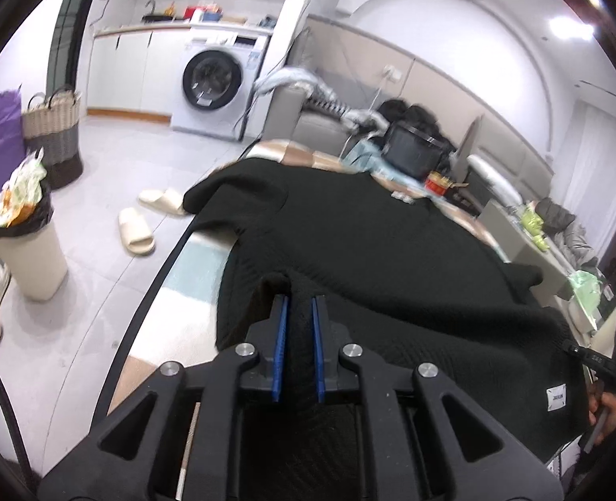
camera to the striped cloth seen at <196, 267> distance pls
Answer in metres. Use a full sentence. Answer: The estimated depth of the striped cloth seen at <196, 267> from the camera is 0.25m.
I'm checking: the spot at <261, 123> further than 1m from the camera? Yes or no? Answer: yes
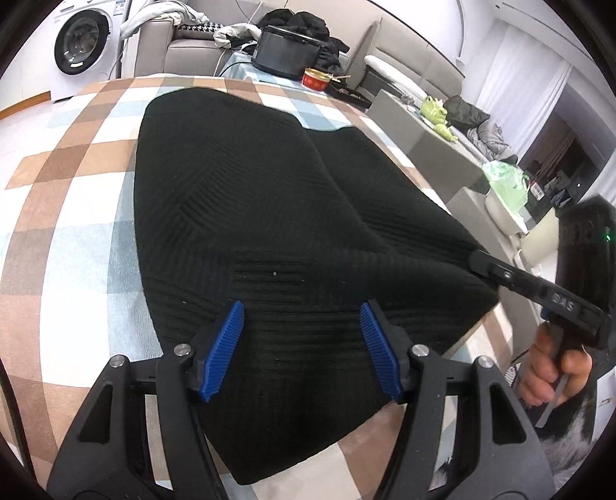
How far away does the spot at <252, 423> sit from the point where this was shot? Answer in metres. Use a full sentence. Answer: From the look of it, the spot at <252, 423> is 0.10m from the camera.
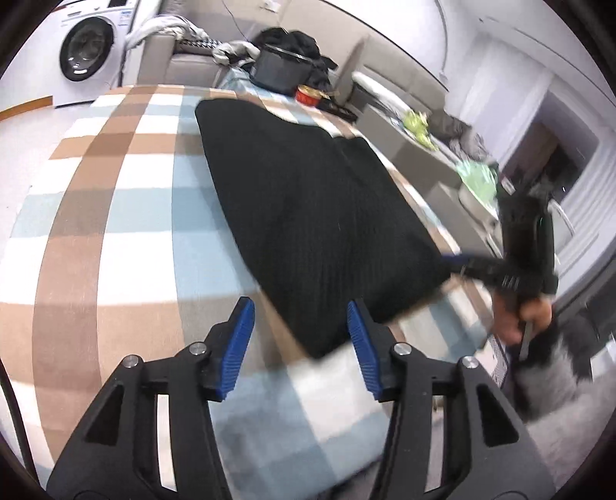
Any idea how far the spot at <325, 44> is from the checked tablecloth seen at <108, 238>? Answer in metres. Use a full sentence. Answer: A straight line from the spot at <325, 44> to the checked tablecloth seen at <108, 238> would be 3.27m long.
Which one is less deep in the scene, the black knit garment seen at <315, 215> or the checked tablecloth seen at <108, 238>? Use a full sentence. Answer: When the black knit garment seen at <315, 215> and the checked tablecloth seen at <108, 238> are compared by distance to the camera, the closer is the checked tablecloth.
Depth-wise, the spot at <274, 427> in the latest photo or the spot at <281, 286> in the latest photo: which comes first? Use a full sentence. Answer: Between the spot at <274, 427> in the latest photo and the spot at <281, 286> in the latest photo, the one closer to the camera is the spot at <274, 427> in the latest photo.
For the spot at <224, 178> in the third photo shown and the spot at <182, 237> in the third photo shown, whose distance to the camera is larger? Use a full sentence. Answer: Of the two, the spot at <224, 178> in the third photo shown and the spot at <182, 237> in the third photo shown, the farther is the spot at <224, 178> in the third photo shown.
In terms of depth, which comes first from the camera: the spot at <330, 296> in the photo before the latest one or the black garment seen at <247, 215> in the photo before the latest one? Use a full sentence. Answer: Depth-wise, of the spot at <330, 296> in the photo before the latest one and the black garment seen at <247, 215> in the photo before the latest one, the nearer is the spot at <330, 296> in the photo before the latest one.
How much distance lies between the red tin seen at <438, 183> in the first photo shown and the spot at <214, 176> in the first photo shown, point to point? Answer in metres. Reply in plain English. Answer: Straight-line distance, the red tin seen at <438, 183> in the first photo shown to the spot at <214, 176> in the first photo shown: 1.05m.
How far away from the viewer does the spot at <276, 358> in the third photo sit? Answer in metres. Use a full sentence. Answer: The image puts the spot at <276, 358> in the third photo at a depth of 0.16m.
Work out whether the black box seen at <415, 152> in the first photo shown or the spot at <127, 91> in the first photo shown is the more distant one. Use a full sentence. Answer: Between the spot at <127, 91> in the first photo shown and the black box seen at <415, 152> in the first photo shown, the one that lies farther from the camera is the spot at <127, 91> in the first photo shown.
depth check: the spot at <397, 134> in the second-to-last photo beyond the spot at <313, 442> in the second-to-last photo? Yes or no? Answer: yes
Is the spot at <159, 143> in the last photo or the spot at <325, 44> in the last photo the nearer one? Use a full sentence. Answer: Between the spot at <159, 143> in the last photo and the spot at <325, 44> in the last photo, the one that comes first in depth is the spot at <159, 143> in the last photo.
